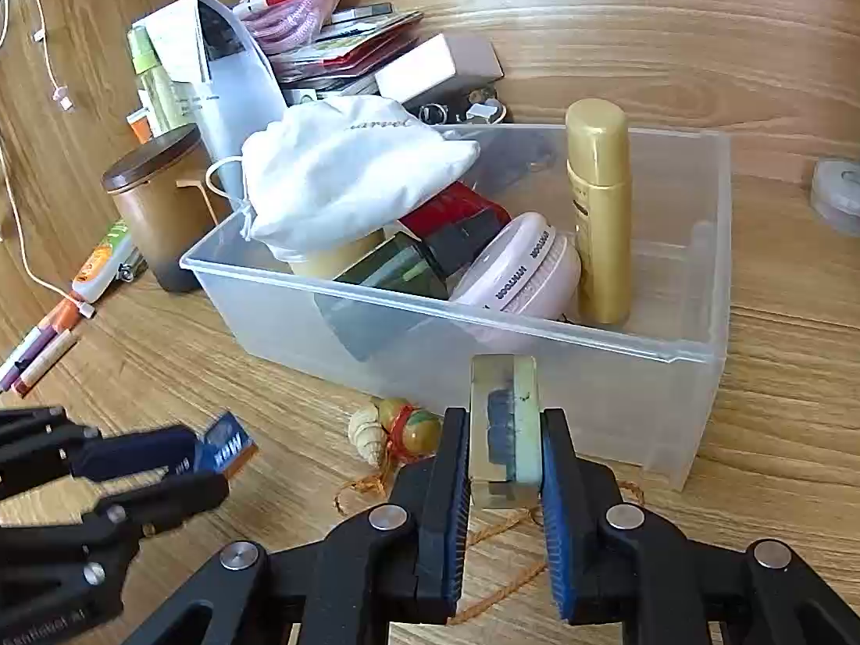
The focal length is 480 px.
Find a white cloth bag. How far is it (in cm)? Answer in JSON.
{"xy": [343, 171], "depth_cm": 20.0}
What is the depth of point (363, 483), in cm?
19.0
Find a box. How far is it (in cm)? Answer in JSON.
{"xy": [226, 448], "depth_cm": 16.1}
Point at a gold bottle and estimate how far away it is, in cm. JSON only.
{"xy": [598, 210], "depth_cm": 18.8}
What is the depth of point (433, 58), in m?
0.31
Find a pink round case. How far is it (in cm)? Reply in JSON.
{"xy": [530, 269], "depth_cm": 19.2}
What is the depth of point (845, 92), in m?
0.25
